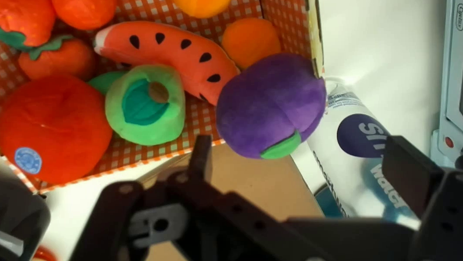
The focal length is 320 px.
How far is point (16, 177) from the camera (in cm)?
38.0
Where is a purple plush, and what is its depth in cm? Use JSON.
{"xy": [273, 97], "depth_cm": 20.7}
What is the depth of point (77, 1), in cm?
24.2
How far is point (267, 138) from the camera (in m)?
0.21
